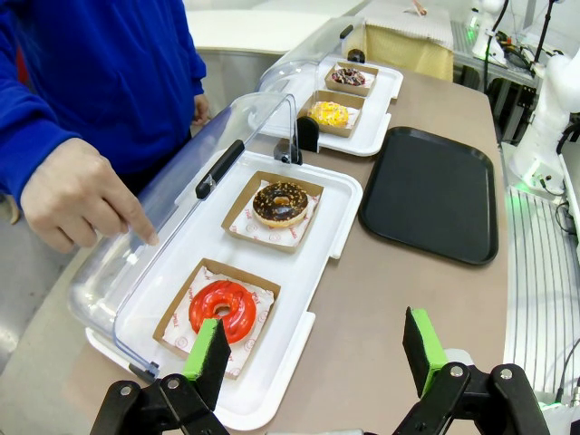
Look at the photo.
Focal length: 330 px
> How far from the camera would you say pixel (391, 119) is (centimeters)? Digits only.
77.4
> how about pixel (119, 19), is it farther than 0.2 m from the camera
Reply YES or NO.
YES
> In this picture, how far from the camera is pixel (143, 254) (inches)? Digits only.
12.3
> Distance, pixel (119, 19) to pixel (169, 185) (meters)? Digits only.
0.295
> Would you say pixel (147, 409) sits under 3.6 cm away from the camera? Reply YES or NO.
NO
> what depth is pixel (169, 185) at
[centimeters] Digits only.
38.1
